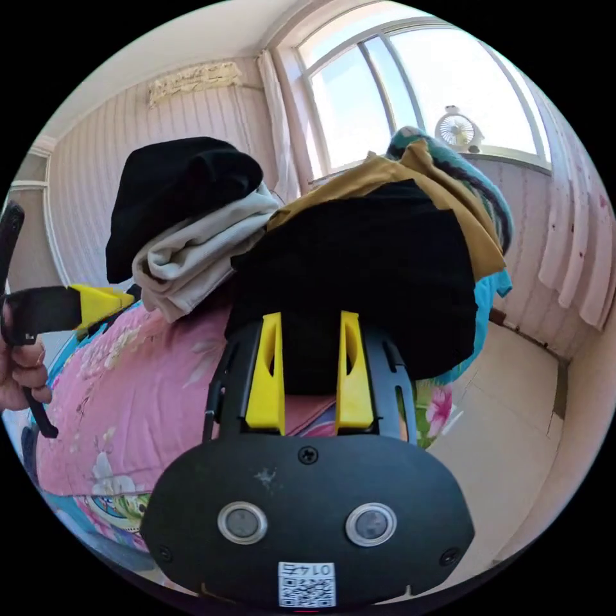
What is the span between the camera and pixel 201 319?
1.075ft

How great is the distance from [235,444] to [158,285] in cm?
27.1

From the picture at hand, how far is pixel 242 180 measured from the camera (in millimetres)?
195

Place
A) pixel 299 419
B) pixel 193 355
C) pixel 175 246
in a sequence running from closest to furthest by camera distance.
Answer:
pixel 299 419
pixel 175 246
pixel 193 355

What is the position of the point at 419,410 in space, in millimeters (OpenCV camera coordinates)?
(122, 106, 161)

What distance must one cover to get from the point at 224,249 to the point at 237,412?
0.865ft

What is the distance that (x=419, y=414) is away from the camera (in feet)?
0.53

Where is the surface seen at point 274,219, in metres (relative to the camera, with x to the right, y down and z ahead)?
(-0.055, -0.154, 0.265)

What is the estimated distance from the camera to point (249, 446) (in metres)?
0.04

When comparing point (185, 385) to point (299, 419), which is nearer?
point (299, 419)

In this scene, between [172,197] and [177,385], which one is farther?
[177,385]

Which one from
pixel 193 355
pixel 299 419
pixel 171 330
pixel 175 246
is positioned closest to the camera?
pixel 299 419

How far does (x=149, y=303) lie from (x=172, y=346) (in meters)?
0.09

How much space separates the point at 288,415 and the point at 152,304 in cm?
30.5

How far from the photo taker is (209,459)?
0.131 ft

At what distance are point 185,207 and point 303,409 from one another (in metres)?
0.28

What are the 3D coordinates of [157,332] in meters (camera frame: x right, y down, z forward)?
(-0.354, 0.041, 0.333)

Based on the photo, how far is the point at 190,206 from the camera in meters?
0.18

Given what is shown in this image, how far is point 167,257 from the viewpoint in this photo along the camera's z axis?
19.9cm

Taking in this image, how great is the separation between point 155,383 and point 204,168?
1.004ft

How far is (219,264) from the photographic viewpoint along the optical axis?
27.1 cm

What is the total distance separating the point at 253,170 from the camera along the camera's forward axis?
0.684ft

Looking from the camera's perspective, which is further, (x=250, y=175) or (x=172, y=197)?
(x=250, y=175)
